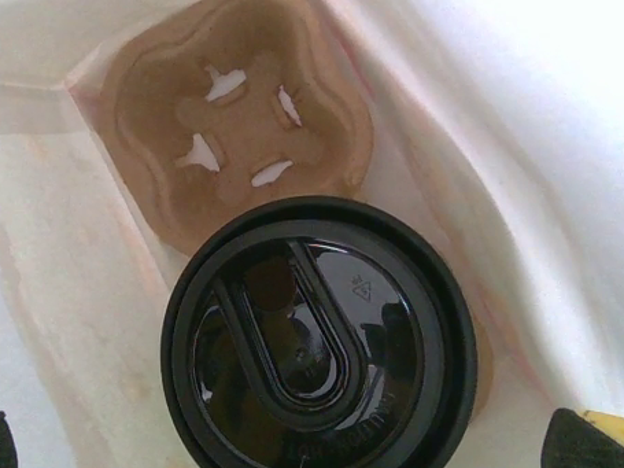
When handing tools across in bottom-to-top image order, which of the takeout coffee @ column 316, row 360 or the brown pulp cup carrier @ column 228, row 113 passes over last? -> the brown pulp cup carrier
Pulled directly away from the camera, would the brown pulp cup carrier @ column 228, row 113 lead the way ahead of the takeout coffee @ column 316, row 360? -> yes
